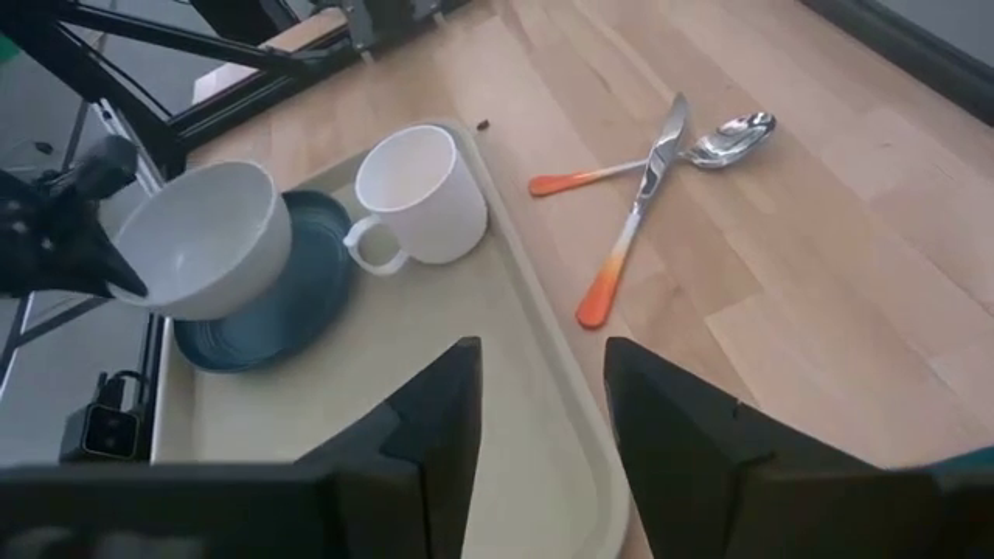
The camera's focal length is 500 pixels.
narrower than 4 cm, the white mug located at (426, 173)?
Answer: no
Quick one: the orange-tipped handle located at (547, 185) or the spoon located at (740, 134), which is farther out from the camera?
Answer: the orange-tipped handle
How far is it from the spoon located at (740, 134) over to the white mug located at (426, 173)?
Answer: 25.1 cm
